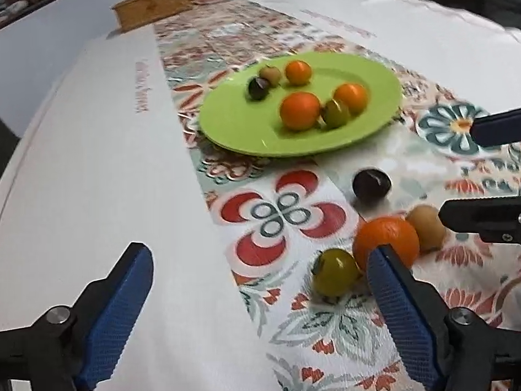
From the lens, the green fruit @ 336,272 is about 17.9 centimetres away.
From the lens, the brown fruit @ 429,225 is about 18.7 centimetres away.
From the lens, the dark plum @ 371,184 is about 23.0 centimetres away.
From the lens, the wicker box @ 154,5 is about 99.0 centimetres away.
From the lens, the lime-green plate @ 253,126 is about 34.8 centimetres away.
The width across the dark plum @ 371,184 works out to 2.8 centimetres.
